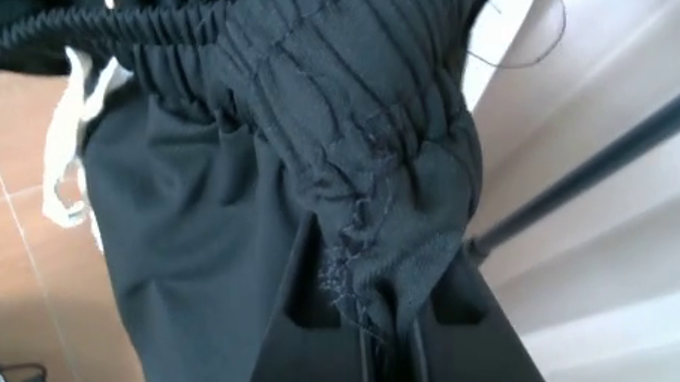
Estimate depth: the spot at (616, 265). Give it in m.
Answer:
Approx. 0.810 m.
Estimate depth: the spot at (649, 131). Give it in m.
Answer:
Approx. 0.303 m.
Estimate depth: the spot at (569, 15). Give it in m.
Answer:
Approx. 0.703 m.
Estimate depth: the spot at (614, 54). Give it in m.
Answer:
Approx. 0.701 m.
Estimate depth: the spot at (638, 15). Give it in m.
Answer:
Approx. 0.651 m.
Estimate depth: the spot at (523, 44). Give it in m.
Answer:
Approx. 0.773 m.
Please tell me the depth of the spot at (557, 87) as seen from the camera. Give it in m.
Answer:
Approx. 0.790 m.
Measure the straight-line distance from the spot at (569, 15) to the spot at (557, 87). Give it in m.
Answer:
Approx. 0.124 m.
